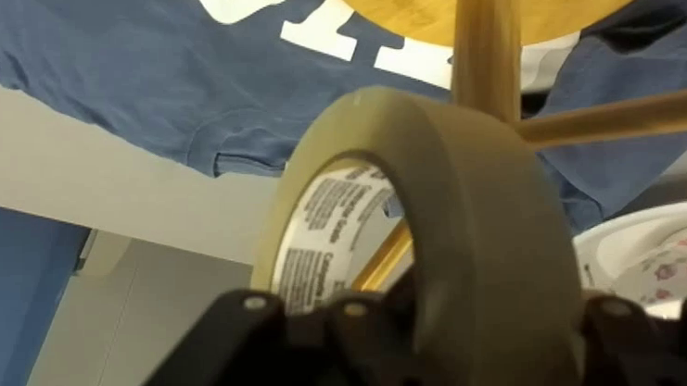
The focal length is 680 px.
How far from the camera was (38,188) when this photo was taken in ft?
1.863

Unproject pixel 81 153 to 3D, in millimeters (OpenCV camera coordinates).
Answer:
(-199, -30, 510)

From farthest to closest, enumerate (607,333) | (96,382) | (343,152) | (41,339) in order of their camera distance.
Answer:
(96,382) → (41,339) → (343,152) → (607,333)

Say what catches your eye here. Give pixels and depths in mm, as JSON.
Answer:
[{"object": "tape", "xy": [507, 227], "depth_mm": 129}]

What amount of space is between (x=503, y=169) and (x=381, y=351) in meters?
0.048

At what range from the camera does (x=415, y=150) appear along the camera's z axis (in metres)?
0.145

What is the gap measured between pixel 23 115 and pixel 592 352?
0.454m

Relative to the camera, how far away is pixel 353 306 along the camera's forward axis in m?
0.129

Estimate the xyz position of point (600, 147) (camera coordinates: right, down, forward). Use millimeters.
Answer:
(144, -26, 386)

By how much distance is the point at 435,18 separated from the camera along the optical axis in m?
0.325

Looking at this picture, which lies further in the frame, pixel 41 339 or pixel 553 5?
pixel 41 339

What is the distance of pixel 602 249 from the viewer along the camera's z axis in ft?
1.583

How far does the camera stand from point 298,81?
396mm

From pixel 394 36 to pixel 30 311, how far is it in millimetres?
714

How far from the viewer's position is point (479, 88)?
217 millimetres

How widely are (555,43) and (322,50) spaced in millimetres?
121

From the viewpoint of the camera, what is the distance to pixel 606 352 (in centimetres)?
11.7
